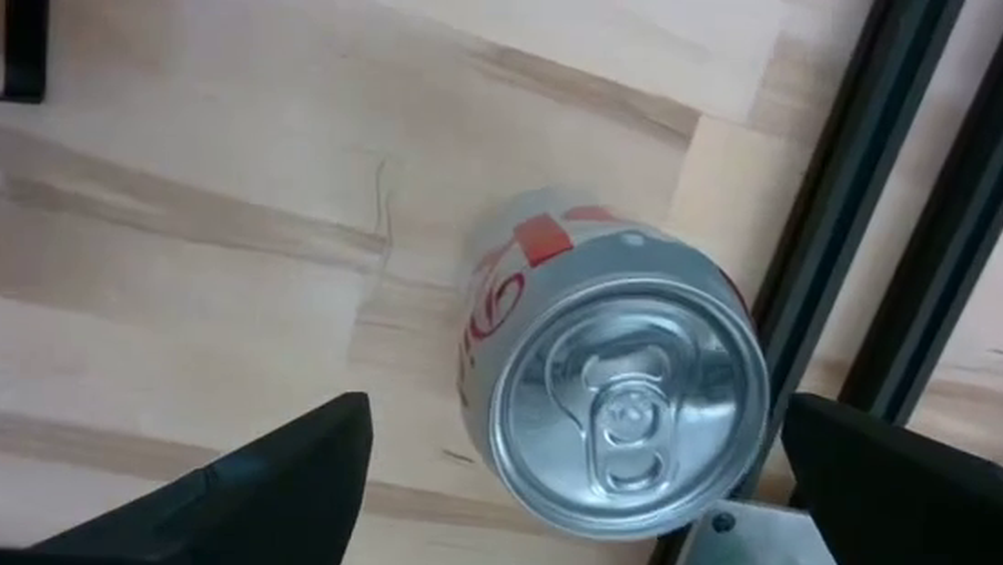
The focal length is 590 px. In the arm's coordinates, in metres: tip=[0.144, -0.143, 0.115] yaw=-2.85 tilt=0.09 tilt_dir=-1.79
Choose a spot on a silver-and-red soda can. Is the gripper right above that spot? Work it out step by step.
Silver-and-red soda can: pixel (614, 394)
Going straight down, the gripper lands at: (592, 412)
Error right in the picture ~ 0.005 m
Error up in the picture ~ 0.003 m
Picture right, in the arm's axes = (cos(yaw), sin(yaw)) = (cos(-2.85), sin(-2.85)) = (-0.958, -0.287)
Picture up, in the arm's axes = (-sin(yaw), cos(yaw)) = (0.287, -0.958)
Move = error right * picture right + error up * picture up = 0.005 * (-0.958, -0.287) + 0.003 * (0.287, -0.958) = (-0.004, -0.004) m
Goal = tip + move = (0.144, -0.143) + (-0.004, -0.004) = (0.140, -0.147) m
Distance to move = sqrt((-0.004)**2 + (-0.004)**2) = 0.006 m
Lined up (within 0.02 m)? 0.006 < 0.02, so yes
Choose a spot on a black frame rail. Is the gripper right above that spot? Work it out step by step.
Black frame rail: pixel (951, 237)
Going straight down, the gripper lands at: (592, 412)
Error right in the picture ~ 0.154 m
Error up in the picture ~ 0.017 m
Picture right, in the arm's axes = (cos(yaw), sin(yaw)) = (cos(-2.85), sin(-2.85)) = (-0.958, -0.287)
Picture up, in the arm's axes = (-sin(yaw), cos(yaw)) = (0.287, -0.958)
Move = error right * picture right + error up * picture up = 0.154 * (-0.958, -0.287) + 0.017 * (0.287, -0.958) = (-0.143, -0.060) m
Goal = tip + move = (0.144, -0.143) + (-0.143, -0.060) = (0.001, -0.203) m
Distance to move = sqrt((-0.143)**2 + (-0.060)**2) = 0.155 m
Lined up (within 0.02 m)? 0.155 >= 0.02, so no
